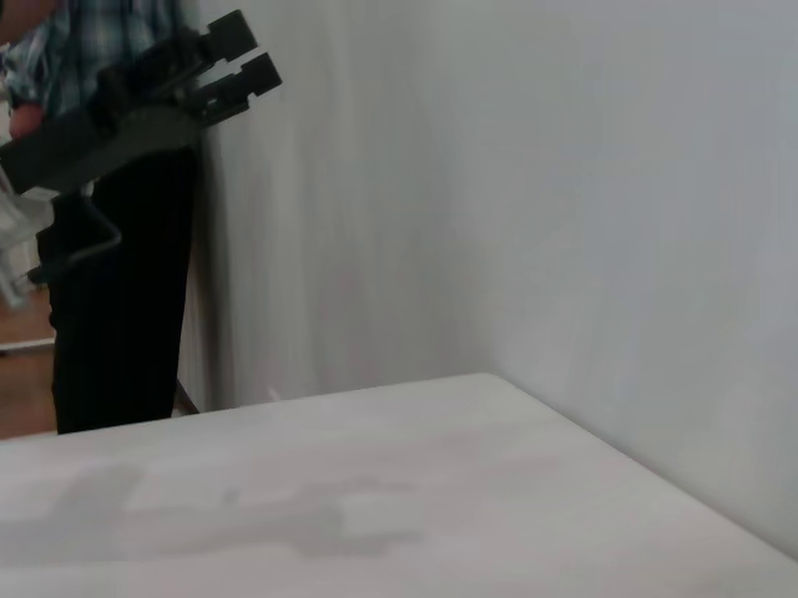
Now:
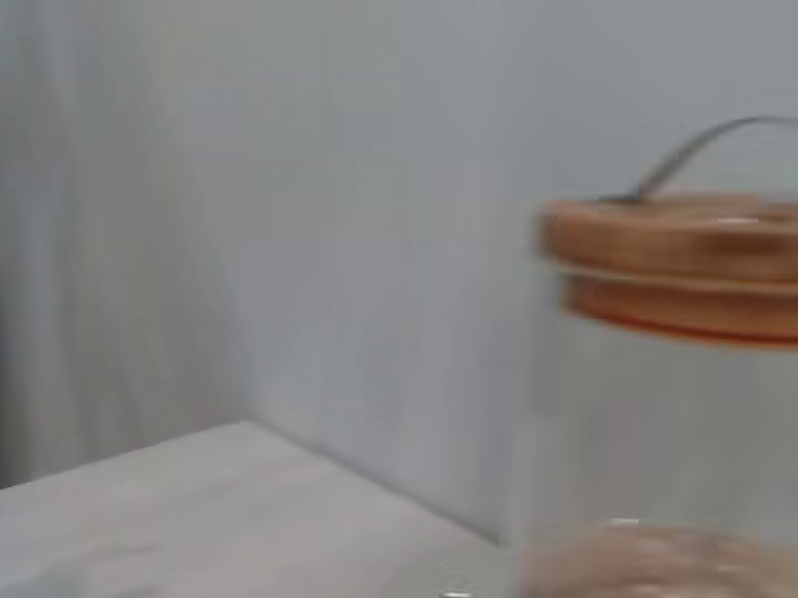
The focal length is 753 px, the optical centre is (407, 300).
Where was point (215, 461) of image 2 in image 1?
[454, 411]
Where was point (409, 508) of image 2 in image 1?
[687, 509]
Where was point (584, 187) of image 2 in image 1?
out of view
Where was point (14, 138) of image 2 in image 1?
[274, 59]
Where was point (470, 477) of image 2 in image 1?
[782, 489]
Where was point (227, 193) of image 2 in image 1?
[497, 119]
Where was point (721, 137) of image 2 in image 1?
out of view
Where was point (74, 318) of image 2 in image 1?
[312, 243]
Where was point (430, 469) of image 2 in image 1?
[722, 468]
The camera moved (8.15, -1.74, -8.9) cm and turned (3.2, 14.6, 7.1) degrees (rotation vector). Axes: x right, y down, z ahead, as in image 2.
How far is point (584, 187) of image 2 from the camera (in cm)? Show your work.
Same point in image 1: out of view, so can't triangulate
Estimated depth ≈ 53.6 cm
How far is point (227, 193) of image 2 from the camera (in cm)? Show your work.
Same point in image 1: (497, 119)
Lens distortion: small
Without the rotation = (497, 119) rotated by (-3.2, -14.6, -7.1) degrees = (284, 164)
Disparity in x = 284 − 227 = 57 px
Pixels from centre = 284 − 407 = -123 px
Depth = (focal length × move right − pixels from centre × move ahead) ÷ disparity = (753 × 8.15 − (-123) × (-8.9)) ÷ 57 = (6136.95 − 1094.7) ÷ 57 = 5042.25 ÷ 57 = 88.5 cm
